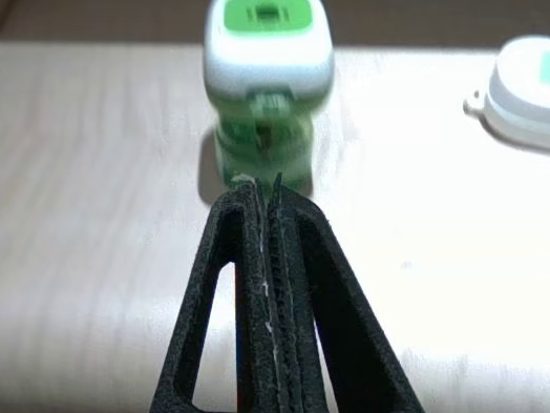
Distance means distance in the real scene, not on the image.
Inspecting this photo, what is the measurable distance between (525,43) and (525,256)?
0.373 ft

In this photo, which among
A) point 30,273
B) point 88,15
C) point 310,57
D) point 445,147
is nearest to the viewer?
point 310,57

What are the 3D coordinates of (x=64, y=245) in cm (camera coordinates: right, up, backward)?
(-9.6, -1.8, -30.5)

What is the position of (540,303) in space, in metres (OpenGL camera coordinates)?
(0.106, -0.039, -0.289)

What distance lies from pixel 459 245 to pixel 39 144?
0.21 m

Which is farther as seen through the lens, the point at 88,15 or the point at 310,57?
the point at 88,15

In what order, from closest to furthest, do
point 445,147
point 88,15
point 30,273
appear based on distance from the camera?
point 30,273
point 445,147
point 88,15

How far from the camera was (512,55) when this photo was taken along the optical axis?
0.35 m

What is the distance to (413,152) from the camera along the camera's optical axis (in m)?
0.35

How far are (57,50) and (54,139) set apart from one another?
0.250 feet

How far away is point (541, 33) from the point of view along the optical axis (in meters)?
0.42

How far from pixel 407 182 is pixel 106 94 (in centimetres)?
16.7

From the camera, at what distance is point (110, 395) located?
281 mm

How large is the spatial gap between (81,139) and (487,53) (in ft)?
0.76

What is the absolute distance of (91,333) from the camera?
28.3cm

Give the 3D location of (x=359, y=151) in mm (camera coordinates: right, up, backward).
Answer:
(41, 27, -347)

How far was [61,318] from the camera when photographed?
0.28m

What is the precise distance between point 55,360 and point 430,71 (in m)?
0.25

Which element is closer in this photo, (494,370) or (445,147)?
(494,370)

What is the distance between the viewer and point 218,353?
0.26 m

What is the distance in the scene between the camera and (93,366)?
279mm

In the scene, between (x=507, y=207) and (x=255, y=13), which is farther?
(x=507, y=207)

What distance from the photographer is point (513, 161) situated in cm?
34.3
